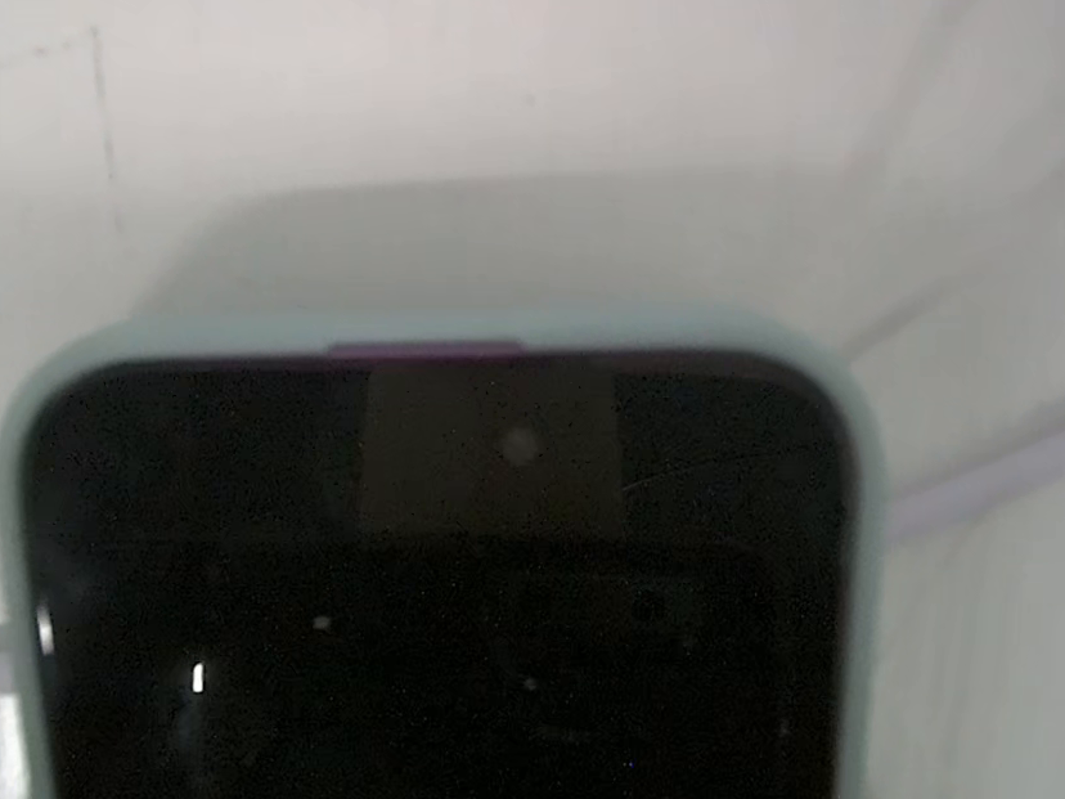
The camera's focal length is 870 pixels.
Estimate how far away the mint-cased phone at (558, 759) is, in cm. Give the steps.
Physical size ≈ 7.8 cm
Edge pixels: (30, 759), (863, 759)
Apparent size = 863 − 30 = 833 px
Depth = focal length × physical size / apparent size = 870 × 7.8 / 833 = 8.1 cm
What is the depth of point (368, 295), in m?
0.09
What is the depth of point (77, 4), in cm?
8.1
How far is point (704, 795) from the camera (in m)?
0.08
